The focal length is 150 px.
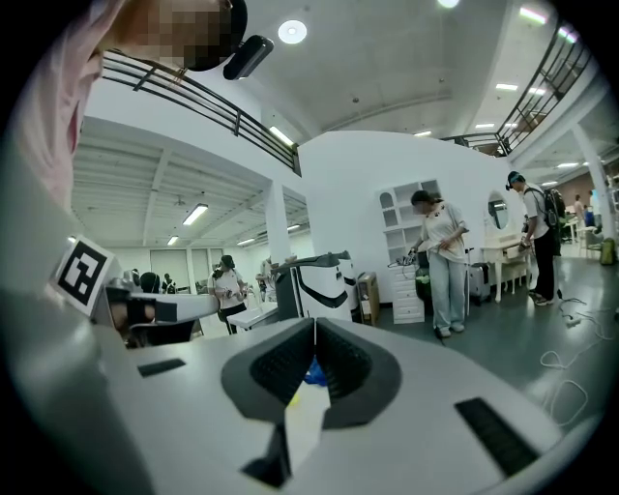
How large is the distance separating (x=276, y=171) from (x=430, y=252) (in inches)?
95.76

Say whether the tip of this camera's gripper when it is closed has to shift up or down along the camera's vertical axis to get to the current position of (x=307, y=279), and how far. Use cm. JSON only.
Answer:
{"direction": "down", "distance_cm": 25.7}

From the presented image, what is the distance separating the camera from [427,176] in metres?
1.819

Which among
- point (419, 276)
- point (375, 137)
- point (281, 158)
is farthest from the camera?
point (281, 158)

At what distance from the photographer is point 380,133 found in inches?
84.84

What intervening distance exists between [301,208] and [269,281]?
100.22 inches

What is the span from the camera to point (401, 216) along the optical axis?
76.04 inches

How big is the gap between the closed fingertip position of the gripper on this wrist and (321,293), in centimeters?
118.9

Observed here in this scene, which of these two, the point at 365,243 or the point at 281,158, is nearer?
the point at 365,243

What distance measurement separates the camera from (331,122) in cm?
467.8

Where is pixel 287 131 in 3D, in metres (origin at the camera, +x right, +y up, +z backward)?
(-1.072, 4.287, -4.622)

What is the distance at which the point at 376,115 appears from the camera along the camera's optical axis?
13.536 feet

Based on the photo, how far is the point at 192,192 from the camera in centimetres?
207.5

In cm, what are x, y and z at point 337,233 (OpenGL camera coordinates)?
(37.2, 20.9, -255.0)

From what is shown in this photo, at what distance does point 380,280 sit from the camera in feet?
7.181

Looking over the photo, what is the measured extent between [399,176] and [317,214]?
1587mm

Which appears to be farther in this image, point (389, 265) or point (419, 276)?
point (389, 265)

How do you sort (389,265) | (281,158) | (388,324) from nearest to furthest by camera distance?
1. (388,324)
2. (389,265)
3. (281,158)

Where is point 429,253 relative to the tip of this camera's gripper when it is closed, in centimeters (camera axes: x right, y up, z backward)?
(119.8, -3.6, -118.8)

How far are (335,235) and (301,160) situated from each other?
1.889 m

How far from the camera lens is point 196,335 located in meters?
2.224

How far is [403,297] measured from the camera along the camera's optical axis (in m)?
1.565

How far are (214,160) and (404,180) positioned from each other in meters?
2.678

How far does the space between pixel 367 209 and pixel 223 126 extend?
2.538 meters

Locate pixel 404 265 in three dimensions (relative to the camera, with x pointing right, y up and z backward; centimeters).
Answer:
(108.9, -24.8, -161.8)

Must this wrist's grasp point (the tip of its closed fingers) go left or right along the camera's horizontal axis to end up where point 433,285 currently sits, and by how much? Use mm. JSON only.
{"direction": "right", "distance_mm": 1234}
